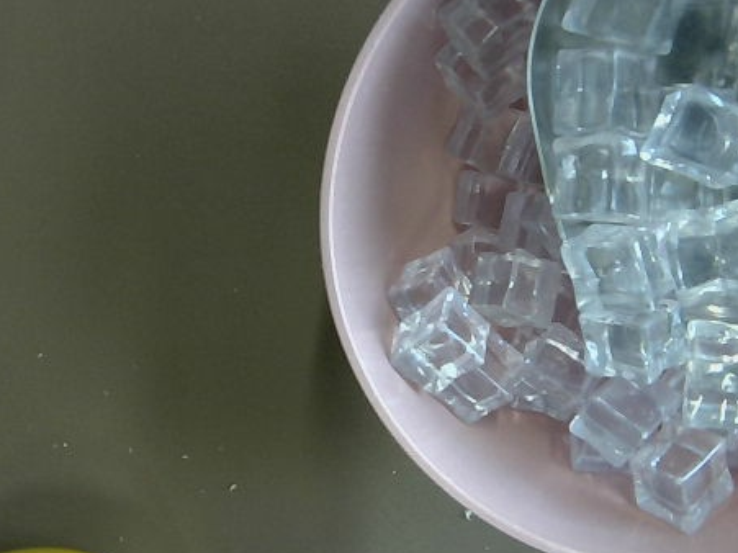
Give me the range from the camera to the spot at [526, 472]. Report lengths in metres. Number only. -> 0.250
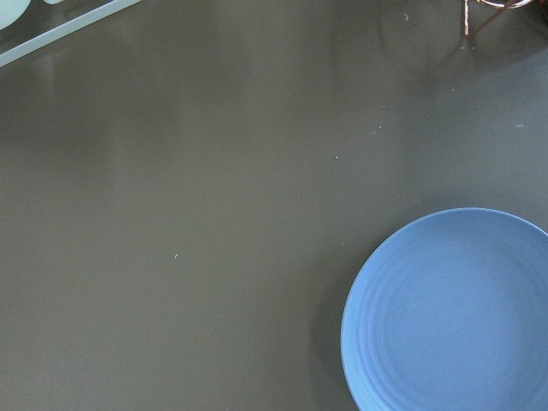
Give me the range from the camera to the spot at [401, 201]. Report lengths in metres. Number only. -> 0.371
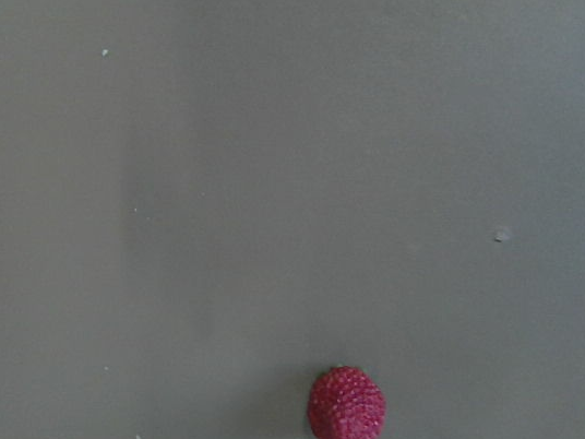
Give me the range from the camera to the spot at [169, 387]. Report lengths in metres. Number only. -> 0.221
